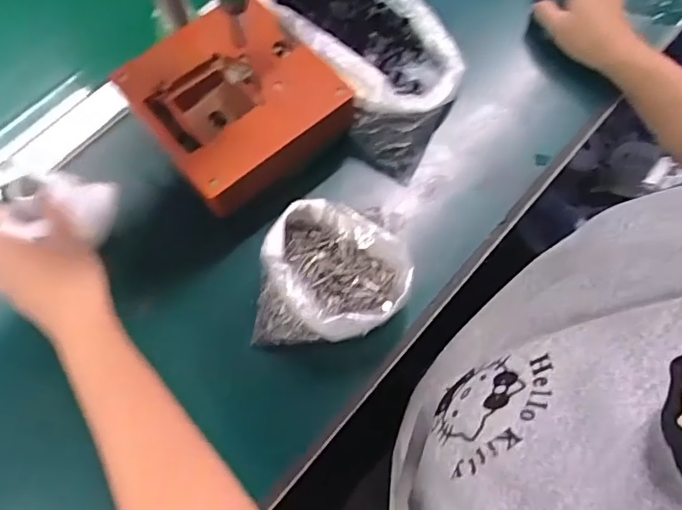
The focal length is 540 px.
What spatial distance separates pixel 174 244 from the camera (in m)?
0.469

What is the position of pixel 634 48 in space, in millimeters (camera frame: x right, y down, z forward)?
(270, -190, 501)

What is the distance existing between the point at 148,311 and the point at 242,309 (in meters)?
0.077

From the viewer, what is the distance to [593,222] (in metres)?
0.371

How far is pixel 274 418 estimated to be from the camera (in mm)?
456

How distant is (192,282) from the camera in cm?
45.6

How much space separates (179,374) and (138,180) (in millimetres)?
194

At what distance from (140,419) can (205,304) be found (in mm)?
125

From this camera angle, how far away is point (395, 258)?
0.424m

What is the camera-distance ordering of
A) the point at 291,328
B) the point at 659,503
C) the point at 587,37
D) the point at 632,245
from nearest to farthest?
the point at 659,503, the point at 632,245, the point at 291,328, the point at 587,37

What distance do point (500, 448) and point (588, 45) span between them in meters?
0.407

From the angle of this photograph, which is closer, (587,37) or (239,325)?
(239,325)

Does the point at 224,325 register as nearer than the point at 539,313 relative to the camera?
No

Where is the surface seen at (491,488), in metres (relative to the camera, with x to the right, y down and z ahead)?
(0.072, 0.113, 0.262)

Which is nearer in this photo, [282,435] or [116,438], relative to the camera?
[116,438]

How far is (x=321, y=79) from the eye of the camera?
453mm

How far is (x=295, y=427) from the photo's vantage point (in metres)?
0.456

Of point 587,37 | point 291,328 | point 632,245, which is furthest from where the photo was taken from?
point 587,37

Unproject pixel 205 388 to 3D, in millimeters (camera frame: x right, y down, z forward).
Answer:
(-113, 112, 448)

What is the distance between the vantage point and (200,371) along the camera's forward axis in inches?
17.62

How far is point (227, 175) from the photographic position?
1.392 feet

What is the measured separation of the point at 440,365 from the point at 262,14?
0.346 meters

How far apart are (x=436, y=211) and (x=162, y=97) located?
38.8cm
